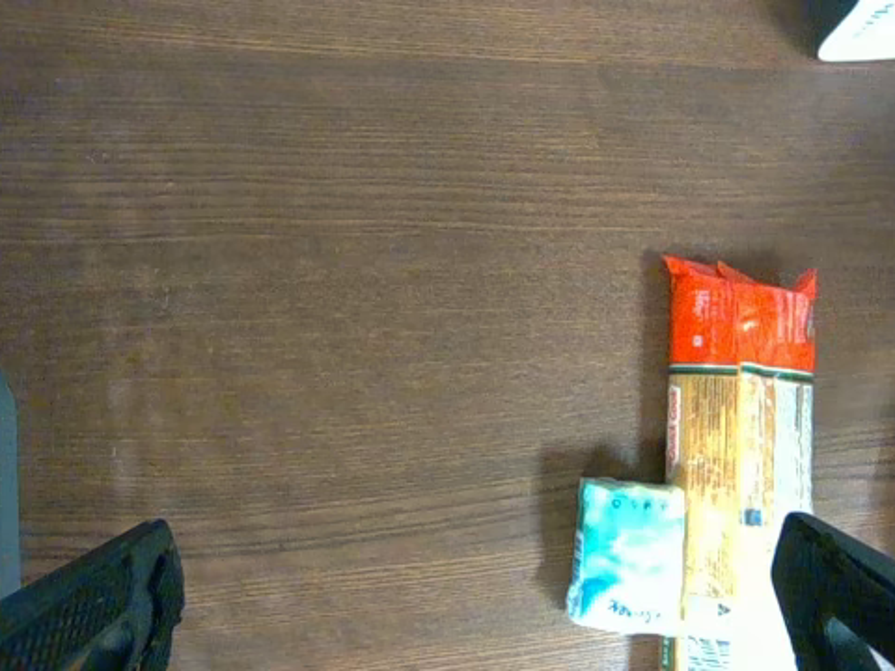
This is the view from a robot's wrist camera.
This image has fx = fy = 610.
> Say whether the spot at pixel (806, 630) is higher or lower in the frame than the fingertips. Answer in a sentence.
In the frame, the spot at pixel (806, 630) appears lower than the fingertips.
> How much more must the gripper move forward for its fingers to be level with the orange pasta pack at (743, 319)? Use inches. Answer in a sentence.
The gripper's remaining advance to be level with the orange pasta pack at (743, 319) is 9.2 in.
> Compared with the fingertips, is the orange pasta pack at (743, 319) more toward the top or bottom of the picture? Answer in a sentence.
The orange pasta pack at (743, 319) is closer to the top edge than the fingertips.
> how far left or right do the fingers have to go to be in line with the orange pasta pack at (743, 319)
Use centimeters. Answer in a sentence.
To line the gripper up with the orange pasta pack at (743, 319), it needs to move 14.4 cm right.
